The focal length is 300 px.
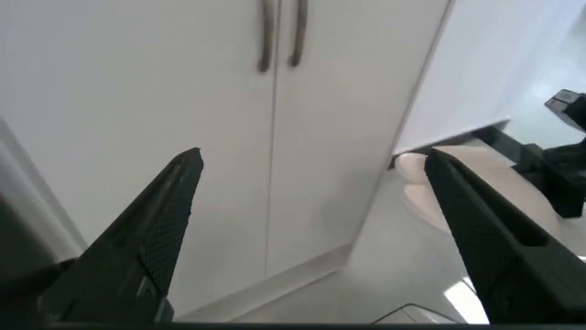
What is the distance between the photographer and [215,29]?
209 mm

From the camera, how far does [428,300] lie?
71.9 cm

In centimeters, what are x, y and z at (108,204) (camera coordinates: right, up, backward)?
(-15.3, -2.9, -25.0)

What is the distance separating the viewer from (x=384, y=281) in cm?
74.0

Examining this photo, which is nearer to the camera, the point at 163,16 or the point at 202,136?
the point at 163,16

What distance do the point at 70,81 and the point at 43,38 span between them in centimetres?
2.6

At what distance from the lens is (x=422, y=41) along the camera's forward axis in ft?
1.088

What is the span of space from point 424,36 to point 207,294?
0.440 m

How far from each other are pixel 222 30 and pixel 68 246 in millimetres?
220

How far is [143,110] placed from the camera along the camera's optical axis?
216mm

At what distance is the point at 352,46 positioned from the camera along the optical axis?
11.22 inches

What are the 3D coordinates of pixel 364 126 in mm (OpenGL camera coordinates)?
(92, 55, -375)

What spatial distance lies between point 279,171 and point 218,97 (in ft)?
0.418

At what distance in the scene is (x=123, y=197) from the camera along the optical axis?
0.254m

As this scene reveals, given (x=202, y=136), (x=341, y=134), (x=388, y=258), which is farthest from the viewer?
(x=388, y=258)

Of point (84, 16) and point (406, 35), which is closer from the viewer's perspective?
point (84, 16)

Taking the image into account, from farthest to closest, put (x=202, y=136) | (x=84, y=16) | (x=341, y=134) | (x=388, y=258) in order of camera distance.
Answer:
(x=388, y=258) > (x=341, y=134) > (x=202, y=136) > (x=84, y=16)

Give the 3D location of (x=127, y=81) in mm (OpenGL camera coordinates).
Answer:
(-109, 60, -199)

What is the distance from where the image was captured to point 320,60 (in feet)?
0.908

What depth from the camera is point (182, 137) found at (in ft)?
0.814

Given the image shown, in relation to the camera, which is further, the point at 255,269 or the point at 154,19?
the point at 255,269

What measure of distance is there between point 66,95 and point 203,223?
184 millimetres

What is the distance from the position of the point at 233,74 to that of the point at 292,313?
1.917ft
